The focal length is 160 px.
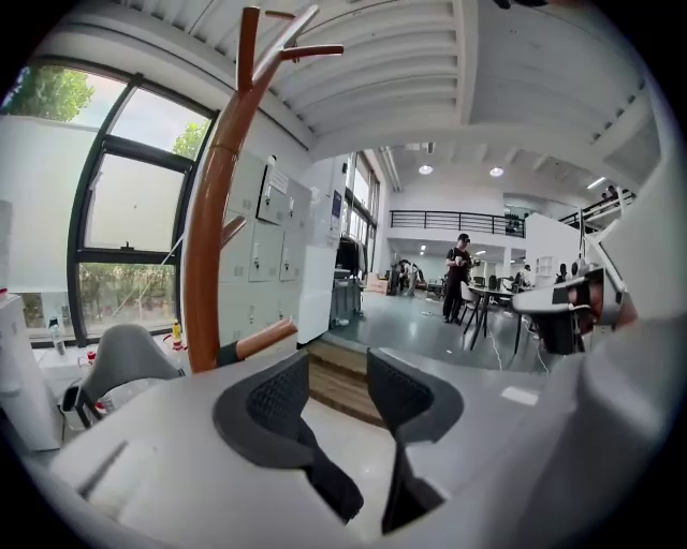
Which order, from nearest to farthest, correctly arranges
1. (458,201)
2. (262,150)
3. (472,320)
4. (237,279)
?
(237,279) < (262,150) < (472,320) < (458,201)

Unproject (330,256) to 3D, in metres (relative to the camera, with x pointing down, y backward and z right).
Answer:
(-0.172, -1.887, -0.120)

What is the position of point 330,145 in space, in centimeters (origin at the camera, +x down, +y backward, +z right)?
(-166.3, -180.8, -13.3)

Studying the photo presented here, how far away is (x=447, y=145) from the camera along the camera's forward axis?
437.5 cm

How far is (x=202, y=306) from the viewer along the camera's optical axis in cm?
11.2

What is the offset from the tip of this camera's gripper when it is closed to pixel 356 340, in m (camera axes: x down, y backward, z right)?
(0.775, -1.726, 0.191)

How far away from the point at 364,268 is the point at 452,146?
584.8 cm

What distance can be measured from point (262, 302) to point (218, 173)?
3.975 feet

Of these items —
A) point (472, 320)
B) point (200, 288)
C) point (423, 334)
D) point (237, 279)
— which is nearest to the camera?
point (200, 288)

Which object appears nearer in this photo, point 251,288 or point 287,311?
point 251,288

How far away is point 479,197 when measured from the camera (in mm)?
4953

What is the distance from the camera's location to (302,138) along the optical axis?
5.572 ft

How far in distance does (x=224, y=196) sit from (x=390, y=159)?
6.589 m

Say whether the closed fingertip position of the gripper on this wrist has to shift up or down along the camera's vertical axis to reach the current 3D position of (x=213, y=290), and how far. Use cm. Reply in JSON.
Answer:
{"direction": "up", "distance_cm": 3.7}

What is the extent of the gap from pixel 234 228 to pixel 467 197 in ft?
25.477

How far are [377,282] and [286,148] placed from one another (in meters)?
4.814

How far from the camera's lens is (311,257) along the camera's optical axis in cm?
159.1

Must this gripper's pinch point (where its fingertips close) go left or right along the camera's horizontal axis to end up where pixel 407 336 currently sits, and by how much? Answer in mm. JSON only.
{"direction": "right", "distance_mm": 932}

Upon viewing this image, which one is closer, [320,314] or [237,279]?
[237,279]

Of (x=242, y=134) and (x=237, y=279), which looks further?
(x=237, y=279)

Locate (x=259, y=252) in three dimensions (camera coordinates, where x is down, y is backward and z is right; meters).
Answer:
(-0.135, -1.083, -0.580)

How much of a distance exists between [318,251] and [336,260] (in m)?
1.421

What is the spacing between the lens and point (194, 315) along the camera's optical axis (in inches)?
4.20

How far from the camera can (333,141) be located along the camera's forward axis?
5.813 feet

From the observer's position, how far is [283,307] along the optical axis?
54.11 inches

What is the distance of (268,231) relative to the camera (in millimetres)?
1128

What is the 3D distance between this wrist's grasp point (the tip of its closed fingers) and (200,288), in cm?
13.1
